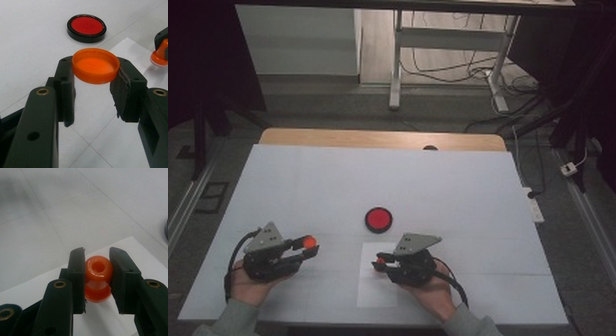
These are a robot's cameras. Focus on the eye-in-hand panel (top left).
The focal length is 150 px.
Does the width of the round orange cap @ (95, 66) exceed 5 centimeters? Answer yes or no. No
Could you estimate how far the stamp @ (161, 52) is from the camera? Its depth is about 19.9 centimeters.
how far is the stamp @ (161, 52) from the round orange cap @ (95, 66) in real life That's roughly 13.5 centimeters.
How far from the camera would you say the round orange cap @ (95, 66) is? Looks like 10.7 centimeters.
